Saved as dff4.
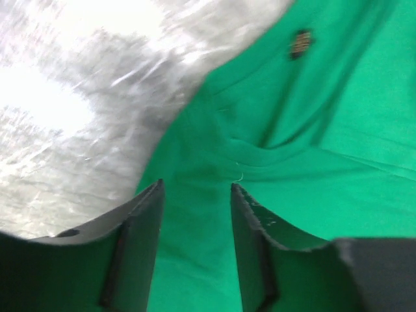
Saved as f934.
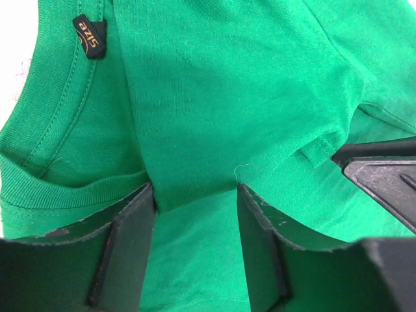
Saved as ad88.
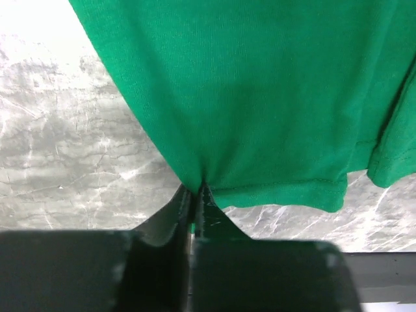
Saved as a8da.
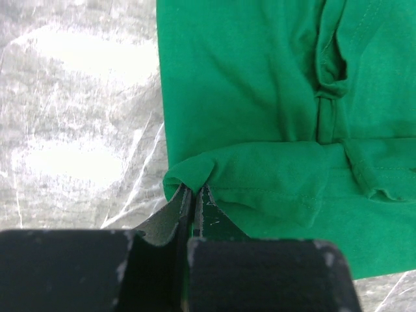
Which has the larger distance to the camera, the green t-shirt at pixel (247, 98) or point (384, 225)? It would be point (384, 225).
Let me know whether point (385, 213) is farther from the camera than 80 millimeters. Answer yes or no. yes
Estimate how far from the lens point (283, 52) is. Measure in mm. Approximately 165 millimeters.
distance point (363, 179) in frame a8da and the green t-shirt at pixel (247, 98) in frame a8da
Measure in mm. About 97 millimeters apart.
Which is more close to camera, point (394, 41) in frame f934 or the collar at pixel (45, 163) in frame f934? The collar at pixel (45, 163) in frame f934, I think.
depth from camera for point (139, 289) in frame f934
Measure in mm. Estimated at 109 millimeters.
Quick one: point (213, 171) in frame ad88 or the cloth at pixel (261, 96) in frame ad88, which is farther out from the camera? point (213, 171) in frame ad88
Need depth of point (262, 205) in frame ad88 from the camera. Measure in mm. About 159 millimeters.
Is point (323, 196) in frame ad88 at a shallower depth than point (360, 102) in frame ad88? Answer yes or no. no
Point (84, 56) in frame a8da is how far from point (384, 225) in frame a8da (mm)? 255 millimeters
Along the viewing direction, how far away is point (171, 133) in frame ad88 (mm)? It's 120 millimeters away.
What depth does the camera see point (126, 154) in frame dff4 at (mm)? Point (126, 154) in frame dff4 sits about 159 millimeters away.
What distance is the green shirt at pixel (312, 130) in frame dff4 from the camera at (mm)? About 192 millimeters.
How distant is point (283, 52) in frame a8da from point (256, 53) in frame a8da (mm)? Approximately 17 millimeters.
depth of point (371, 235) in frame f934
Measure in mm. Maybe 334 millimeters.
